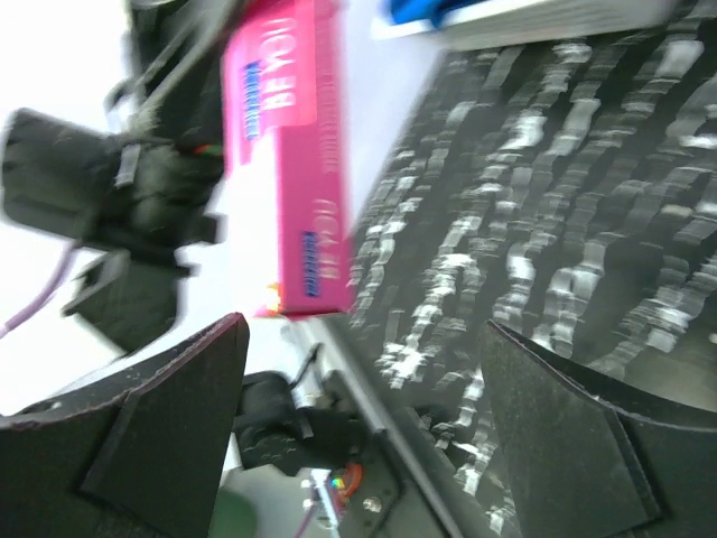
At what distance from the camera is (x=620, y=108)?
342 mm

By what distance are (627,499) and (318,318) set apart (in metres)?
0.613

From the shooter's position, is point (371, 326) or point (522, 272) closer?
point (522, 272)

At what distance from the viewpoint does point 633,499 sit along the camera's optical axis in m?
0.062

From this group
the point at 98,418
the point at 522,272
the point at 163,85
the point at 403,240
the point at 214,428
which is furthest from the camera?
the point at 403,240

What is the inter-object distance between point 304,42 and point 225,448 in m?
0.142

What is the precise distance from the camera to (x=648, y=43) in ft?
1.110

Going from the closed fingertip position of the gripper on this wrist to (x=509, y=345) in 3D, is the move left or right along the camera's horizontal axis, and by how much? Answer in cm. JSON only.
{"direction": "right", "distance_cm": 4.0}

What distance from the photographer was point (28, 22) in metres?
0.488

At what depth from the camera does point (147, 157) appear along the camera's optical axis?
0.257 meters

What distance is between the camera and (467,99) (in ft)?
1.698

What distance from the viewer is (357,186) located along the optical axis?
0.691 metres

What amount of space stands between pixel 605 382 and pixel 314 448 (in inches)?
14.97

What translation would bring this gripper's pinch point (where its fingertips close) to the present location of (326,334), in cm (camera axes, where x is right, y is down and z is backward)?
(-5.0, 6.7, -47.7)

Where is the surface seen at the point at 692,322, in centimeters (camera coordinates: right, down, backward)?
(19.5, 2.9, -25.7)

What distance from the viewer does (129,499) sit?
77mm

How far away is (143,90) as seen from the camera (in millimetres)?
201

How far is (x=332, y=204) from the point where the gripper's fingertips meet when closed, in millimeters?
46

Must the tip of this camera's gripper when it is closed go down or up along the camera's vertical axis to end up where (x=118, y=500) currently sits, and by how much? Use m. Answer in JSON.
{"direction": "down", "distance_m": 0.019}

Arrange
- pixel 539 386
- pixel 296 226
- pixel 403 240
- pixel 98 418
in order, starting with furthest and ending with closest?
pixel 403 240
pixel 296 226
pixel 539 386
pixel 98 418

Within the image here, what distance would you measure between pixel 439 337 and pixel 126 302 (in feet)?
0.911

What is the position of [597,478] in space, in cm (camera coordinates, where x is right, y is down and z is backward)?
(3.8, 3.3, -7.1)

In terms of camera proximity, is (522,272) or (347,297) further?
(522,272)

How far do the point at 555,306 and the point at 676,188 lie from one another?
0.368 ft

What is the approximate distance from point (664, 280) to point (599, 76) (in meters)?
0.194

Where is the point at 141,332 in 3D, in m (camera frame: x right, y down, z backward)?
(-0.155, 0.041, -0.306)
